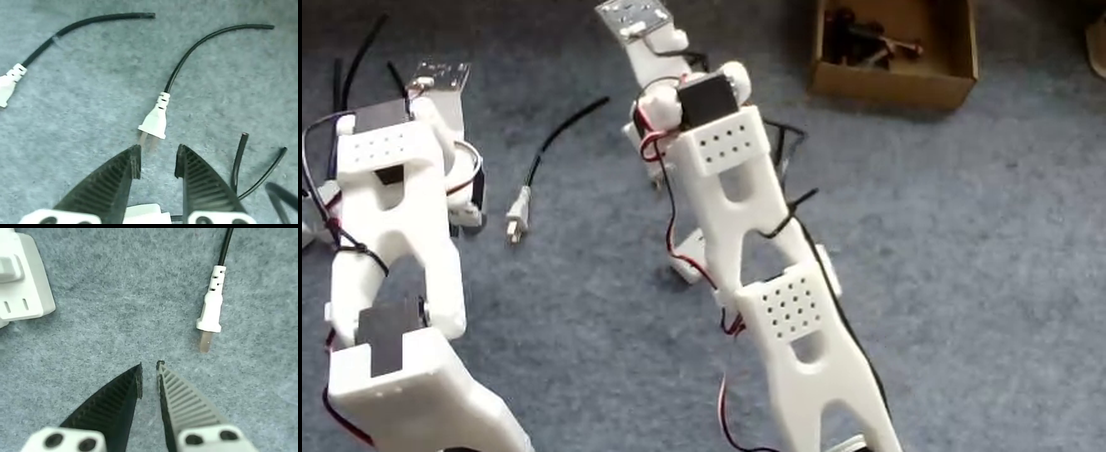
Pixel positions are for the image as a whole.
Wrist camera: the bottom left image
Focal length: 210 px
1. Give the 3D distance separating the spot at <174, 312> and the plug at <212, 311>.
The distance is about 2.8cm.
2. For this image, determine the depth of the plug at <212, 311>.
The plug at <212, 311> sits about 12.5cm away.
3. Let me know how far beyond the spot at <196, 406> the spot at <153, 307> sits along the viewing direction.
That's about 5.8cm.
